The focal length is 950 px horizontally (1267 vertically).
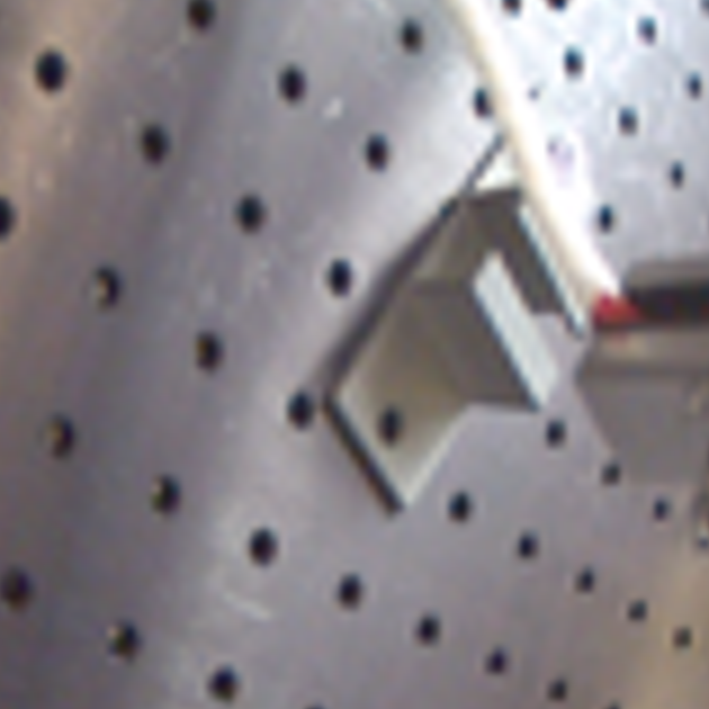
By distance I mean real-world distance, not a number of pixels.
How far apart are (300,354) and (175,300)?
0.031 meters

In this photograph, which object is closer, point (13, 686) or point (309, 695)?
point (13, 686)

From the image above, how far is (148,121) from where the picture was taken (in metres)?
0.191

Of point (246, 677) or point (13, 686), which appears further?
point (246, 677)

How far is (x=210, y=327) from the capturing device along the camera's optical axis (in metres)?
0.200

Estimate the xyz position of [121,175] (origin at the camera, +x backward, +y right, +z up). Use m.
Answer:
(-0.188, -0.048, 0.028)

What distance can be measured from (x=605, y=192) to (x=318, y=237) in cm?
9.5

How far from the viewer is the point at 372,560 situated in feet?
0.732

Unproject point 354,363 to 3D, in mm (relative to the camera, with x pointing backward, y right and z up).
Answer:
(-217, 0, -2)

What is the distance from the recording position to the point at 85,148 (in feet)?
0.604

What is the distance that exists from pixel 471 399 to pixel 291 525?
51mm

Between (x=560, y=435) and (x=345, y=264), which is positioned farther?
(x=560, y=435)

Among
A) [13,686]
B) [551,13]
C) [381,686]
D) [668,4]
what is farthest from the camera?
[668,4]

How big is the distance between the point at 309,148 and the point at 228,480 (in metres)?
0.059

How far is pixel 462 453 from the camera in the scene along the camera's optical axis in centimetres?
23.6

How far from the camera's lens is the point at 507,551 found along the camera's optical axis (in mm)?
245

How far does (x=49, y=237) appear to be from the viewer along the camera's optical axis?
181 millimetres

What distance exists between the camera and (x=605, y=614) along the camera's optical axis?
0.872ft

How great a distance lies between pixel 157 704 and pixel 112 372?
5.4cm

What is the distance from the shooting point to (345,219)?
0.712 ft

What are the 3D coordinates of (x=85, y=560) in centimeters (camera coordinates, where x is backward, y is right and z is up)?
(-18.6, -5.5, -3.1)

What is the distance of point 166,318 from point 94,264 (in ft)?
0.058

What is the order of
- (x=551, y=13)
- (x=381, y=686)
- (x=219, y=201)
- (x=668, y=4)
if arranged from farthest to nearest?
(x=668, y=4)
(x=551, y=13)
(x=381, y=686)
(x=219, y=201)
